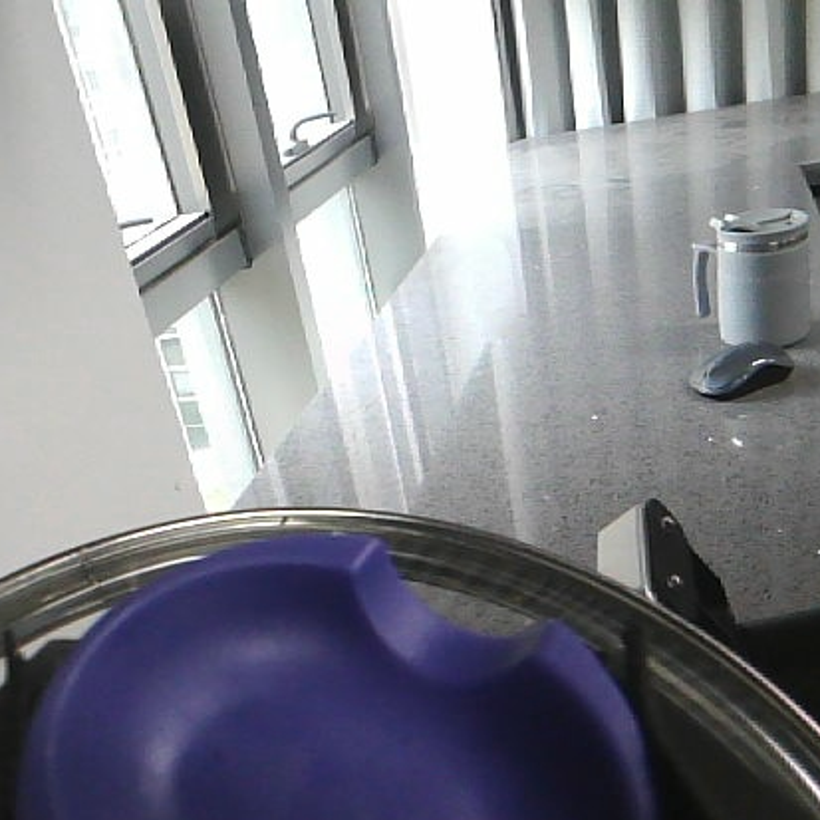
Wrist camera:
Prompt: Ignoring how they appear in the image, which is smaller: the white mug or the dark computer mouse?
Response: the dark computer mouse

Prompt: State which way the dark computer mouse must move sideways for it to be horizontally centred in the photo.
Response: left

